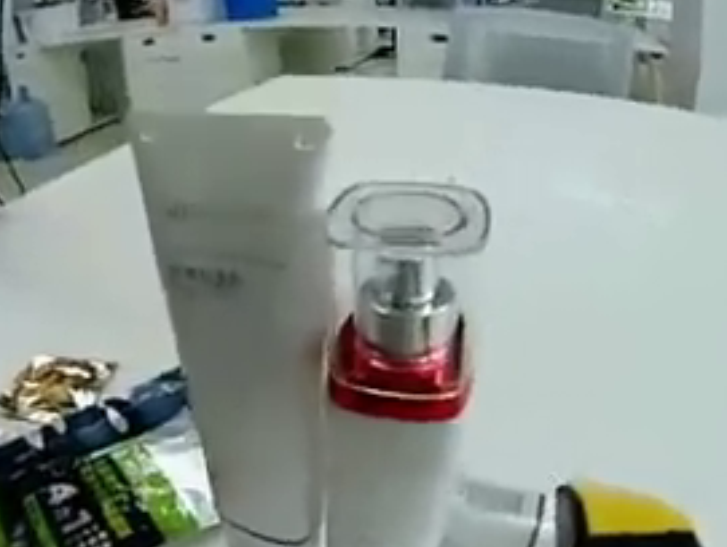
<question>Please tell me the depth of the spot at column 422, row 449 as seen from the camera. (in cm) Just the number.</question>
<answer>14.2</answer>
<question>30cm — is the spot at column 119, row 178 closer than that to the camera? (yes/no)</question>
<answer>no</answer>
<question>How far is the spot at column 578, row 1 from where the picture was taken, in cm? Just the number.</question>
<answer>298.1</answer>
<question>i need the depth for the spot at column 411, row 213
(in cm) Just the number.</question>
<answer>13.2</answer>
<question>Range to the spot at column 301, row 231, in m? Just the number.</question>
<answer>0.136</answer>
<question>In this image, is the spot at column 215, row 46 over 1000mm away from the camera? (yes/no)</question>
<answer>yes</answer>
